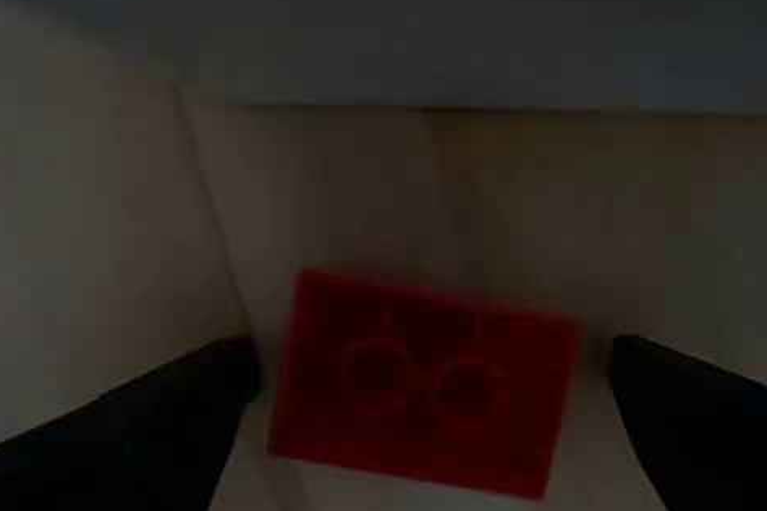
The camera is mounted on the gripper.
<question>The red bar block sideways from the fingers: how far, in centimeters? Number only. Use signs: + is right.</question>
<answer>-0.2</answer>
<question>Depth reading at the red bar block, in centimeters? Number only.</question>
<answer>9.2</answer>
